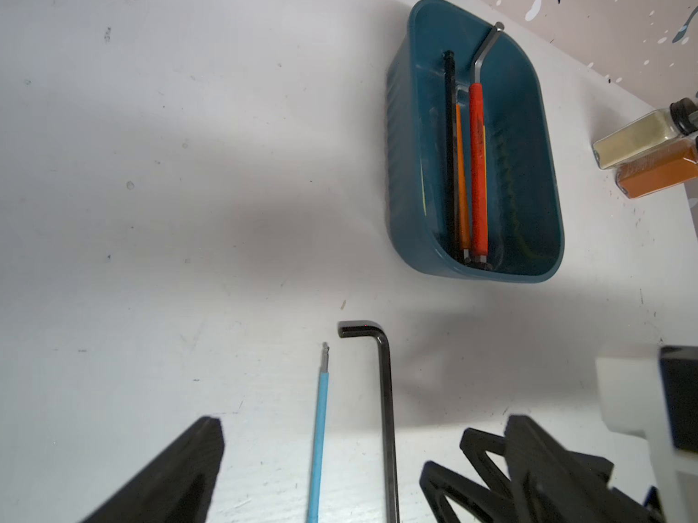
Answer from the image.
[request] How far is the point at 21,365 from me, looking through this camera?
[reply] approx. 17.9 centimeters
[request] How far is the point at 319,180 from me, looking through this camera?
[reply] approx. 26.9 centimeters
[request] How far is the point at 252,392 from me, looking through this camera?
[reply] approx. 21.7 centimeters
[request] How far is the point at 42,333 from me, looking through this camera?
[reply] approx. 18.5 centimeters
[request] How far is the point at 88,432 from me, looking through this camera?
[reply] approx. 18.4 centimeters
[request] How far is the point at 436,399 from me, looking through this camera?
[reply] approx. 26.7 centimeters
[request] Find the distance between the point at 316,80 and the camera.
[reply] approx. 28.8 centimeters
